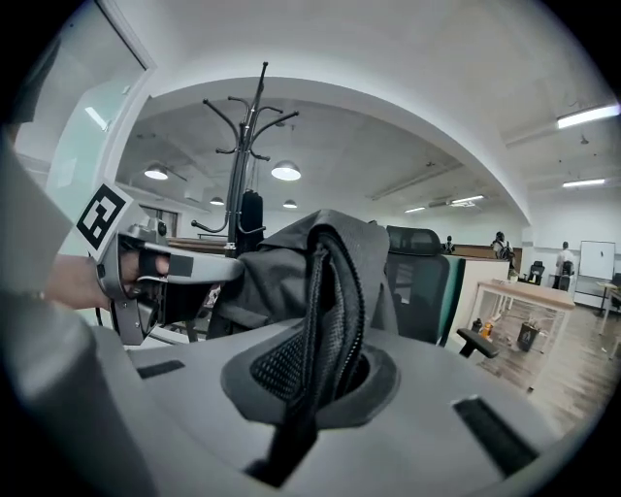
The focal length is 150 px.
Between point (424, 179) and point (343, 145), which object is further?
point (424, 179)

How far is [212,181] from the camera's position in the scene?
391.7 centimetres

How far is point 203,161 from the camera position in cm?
316.2

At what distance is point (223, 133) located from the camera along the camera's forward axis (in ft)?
7.99

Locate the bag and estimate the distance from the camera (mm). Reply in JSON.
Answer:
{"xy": [282, 268], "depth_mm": 139}

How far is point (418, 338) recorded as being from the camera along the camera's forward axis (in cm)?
64.4

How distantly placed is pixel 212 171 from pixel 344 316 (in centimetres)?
525.6

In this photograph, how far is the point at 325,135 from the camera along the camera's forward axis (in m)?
2.70

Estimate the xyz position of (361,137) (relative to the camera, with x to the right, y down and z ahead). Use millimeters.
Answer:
(1010, -2356, 2664)

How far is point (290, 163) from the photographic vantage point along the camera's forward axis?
7.398ft

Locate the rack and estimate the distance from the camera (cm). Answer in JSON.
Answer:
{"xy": [243, 164], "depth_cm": 48.1}

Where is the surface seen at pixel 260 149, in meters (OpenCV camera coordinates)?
(-1.337, -2.421, 3.134)

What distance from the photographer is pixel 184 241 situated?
694 mm

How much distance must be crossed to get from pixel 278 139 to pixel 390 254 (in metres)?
3.42

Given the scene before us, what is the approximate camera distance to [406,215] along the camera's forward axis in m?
5.72

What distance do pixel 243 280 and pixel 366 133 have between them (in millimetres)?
3555

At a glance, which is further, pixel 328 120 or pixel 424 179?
pixel 424 179

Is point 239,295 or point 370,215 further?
point 370,215

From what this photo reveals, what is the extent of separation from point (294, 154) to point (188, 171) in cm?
298.0
